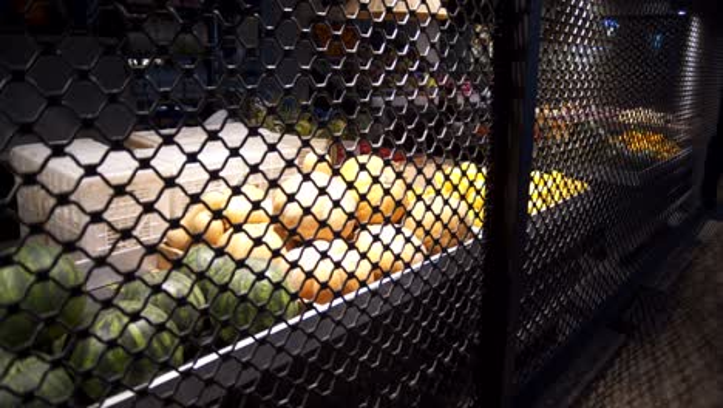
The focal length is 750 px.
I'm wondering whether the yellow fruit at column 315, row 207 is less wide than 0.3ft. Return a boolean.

false

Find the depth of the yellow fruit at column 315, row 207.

5.3ft, roughly.

